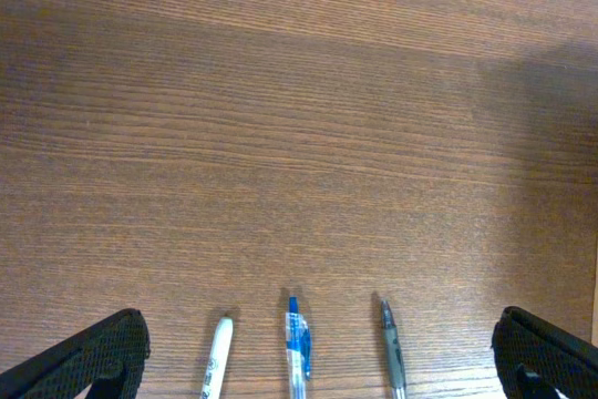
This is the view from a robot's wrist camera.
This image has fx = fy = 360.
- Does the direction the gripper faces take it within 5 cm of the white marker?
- no
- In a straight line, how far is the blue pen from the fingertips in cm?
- 15.0 cm
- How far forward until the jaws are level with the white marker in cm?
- 9.9 cm
